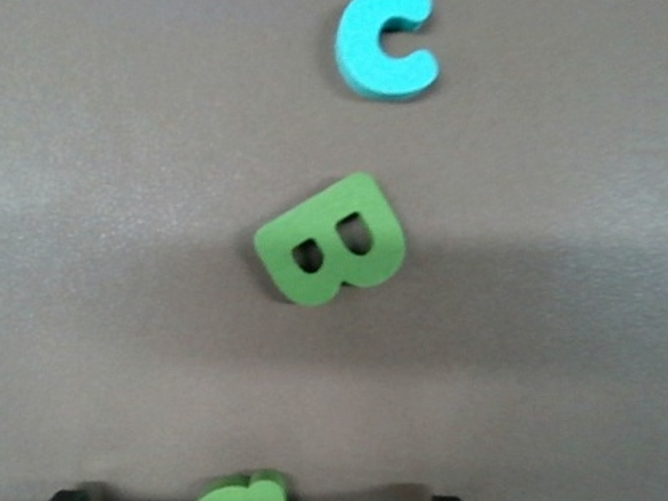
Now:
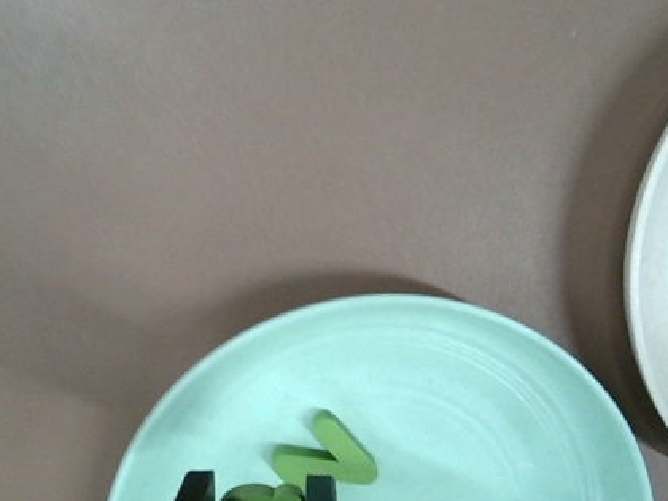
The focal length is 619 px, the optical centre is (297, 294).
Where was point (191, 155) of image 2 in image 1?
out of view
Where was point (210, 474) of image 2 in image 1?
on the gripper
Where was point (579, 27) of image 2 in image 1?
out of view
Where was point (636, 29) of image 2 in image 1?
out of view
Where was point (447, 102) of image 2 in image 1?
out of view
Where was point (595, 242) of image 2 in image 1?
out of view
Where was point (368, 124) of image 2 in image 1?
out of view
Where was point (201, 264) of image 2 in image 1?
out of view
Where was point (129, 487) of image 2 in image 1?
out of view
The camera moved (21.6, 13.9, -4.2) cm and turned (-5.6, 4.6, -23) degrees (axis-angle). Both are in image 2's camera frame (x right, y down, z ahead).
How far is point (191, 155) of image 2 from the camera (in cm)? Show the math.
Match in image 1: out of view, so can't triangulate
Depth ~ 21.7 cm
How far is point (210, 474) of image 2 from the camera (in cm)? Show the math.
Match in image 1: it moves with the camera, so can't triangulate
Depth ~ 16.1 cm
